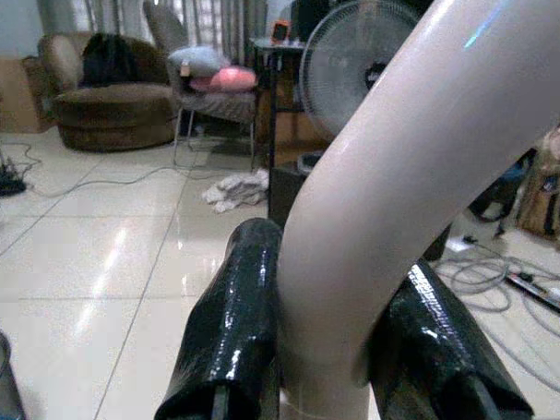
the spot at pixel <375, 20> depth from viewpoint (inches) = 40.3
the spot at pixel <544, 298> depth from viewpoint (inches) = 42.3
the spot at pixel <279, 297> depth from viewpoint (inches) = 2.6
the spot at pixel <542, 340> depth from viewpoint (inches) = 37.5
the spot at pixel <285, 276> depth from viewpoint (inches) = 2.6
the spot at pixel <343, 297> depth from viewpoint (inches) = 2.4
